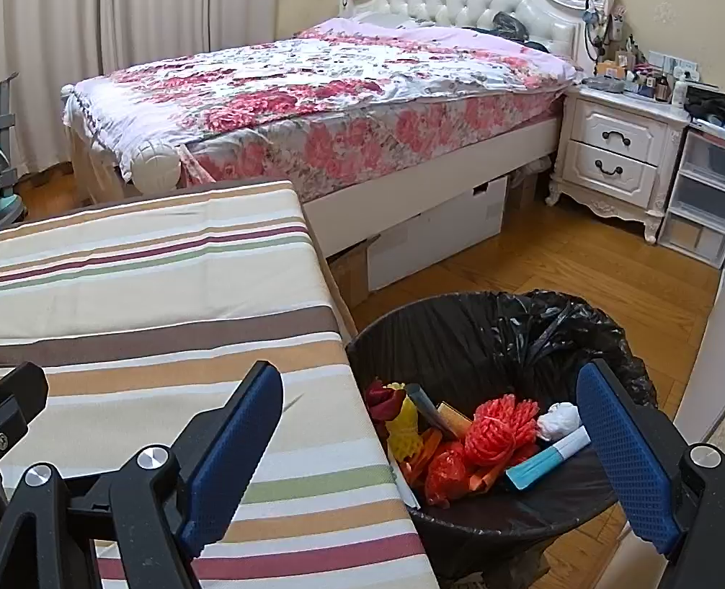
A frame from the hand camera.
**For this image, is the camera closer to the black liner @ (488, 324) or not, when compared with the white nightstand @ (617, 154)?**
Yes

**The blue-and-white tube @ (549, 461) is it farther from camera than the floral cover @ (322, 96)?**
No

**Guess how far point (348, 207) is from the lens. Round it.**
Around 108 centimeters

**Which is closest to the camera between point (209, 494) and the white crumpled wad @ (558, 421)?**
Point (209, 494)

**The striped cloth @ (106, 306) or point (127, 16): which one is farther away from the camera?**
Point (127, 16)

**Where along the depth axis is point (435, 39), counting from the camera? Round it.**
Around 180 centimeters

